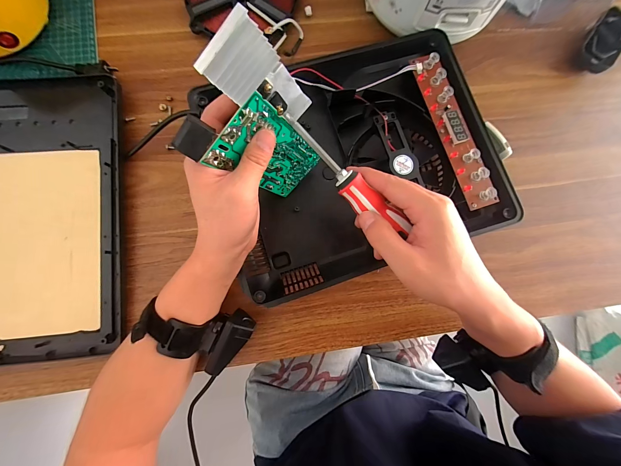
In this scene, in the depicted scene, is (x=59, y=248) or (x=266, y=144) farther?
(x=59, y=248)

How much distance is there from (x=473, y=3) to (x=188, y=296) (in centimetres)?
47.3

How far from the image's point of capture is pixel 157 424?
277 mm

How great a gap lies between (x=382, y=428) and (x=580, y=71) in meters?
0.603

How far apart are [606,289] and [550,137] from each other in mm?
236

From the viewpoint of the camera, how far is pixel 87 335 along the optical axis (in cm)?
31.8

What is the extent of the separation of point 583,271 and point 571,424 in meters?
0.251

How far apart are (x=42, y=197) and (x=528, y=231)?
2.094ft

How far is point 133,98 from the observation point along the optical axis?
364 mm

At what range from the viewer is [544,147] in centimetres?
40.2

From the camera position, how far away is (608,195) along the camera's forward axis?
1.294ft

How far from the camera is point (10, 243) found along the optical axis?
0.322 meters

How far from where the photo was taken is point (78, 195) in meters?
0.331

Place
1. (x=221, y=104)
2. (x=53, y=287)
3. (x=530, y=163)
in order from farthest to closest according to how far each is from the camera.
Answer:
(x=530, y=163) > (x=53, y=287) > (x=221, y=104)

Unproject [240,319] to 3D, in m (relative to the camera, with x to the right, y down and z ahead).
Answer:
(-0.076, 0.094, 0.289)

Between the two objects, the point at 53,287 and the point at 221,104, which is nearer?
the point at 221,104

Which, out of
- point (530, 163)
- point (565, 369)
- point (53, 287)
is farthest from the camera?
point (530, 163)

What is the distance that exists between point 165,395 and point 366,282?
0.254 m

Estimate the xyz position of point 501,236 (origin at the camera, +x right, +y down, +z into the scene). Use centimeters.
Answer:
(26.3, 0.5, 36.6)

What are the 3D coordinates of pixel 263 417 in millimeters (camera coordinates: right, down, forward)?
(-74, 285, 413)

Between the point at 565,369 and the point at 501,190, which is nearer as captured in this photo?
the point at 565,369

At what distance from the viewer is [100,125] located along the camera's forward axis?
1.129 ft

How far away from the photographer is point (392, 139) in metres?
0.345
